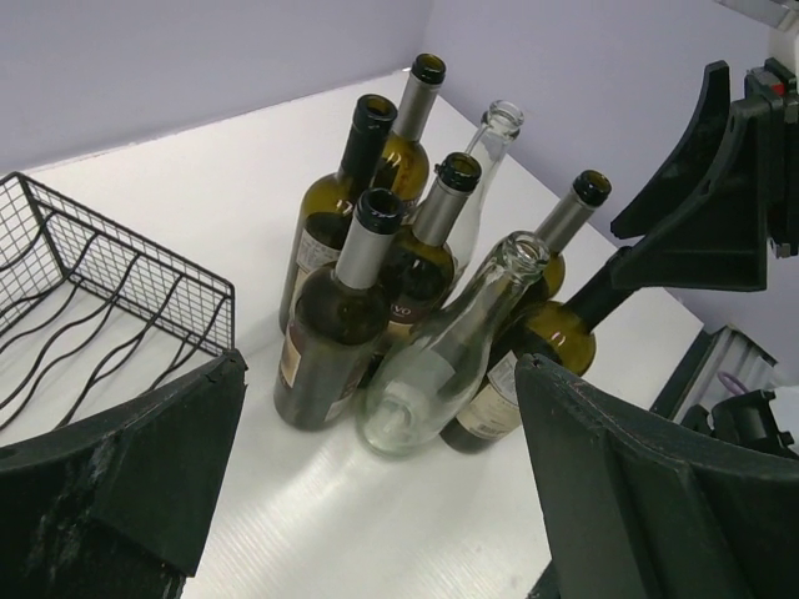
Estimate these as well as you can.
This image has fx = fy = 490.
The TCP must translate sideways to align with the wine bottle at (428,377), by 2.7 cm to the right.
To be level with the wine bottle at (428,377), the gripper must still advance 12.4 cm.
